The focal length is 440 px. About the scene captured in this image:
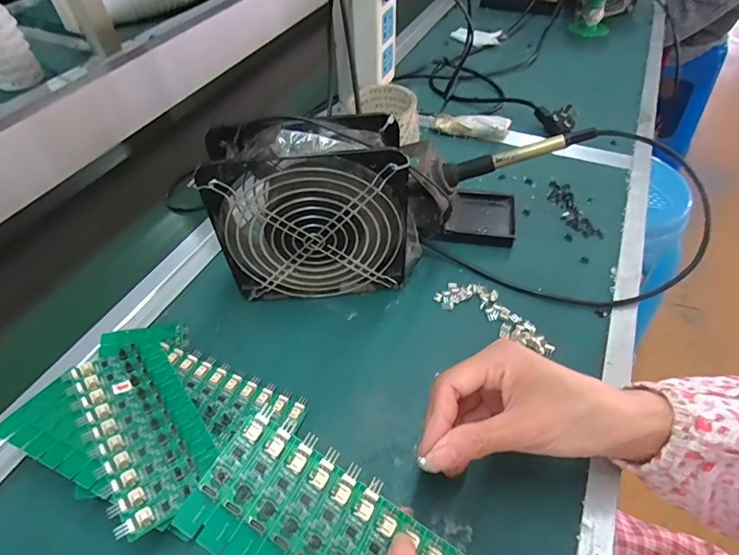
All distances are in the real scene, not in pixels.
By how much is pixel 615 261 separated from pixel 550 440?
249 mm

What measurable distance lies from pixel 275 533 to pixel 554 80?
76.6cm

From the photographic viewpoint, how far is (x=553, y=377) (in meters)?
0.249

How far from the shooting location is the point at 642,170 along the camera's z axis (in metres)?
0.505

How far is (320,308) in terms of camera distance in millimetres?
402

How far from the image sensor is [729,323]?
4.290 ft

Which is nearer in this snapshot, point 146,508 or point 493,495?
point 146,508

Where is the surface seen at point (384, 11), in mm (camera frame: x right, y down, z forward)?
(17, -311, 515)

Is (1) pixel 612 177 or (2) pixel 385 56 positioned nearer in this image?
(1) pixel 612 177

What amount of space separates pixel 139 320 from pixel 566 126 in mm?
531

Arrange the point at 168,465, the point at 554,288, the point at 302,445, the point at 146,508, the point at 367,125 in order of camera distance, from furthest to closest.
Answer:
the point at 554,288 → the point at 367,125 → the point at 168,465 → the point at 146,508 → the point at 302,445

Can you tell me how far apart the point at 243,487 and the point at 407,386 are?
0.525 ft

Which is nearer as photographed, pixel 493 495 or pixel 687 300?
pixel 493 495

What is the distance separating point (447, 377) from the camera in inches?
10.42

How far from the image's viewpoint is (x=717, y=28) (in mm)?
1444

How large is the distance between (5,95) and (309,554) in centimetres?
88.3

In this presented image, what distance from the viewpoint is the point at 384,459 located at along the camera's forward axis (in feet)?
1.027

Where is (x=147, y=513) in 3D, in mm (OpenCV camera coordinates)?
(-129, 137, 256)

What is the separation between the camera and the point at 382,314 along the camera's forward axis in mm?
392

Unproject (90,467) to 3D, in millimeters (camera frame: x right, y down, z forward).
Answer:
(-175, 119, 276)

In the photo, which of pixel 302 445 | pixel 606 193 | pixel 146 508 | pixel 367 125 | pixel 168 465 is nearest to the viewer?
pixel 302 445

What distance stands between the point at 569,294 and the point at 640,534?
0.248m

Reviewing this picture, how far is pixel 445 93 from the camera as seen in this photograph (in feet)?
2.114
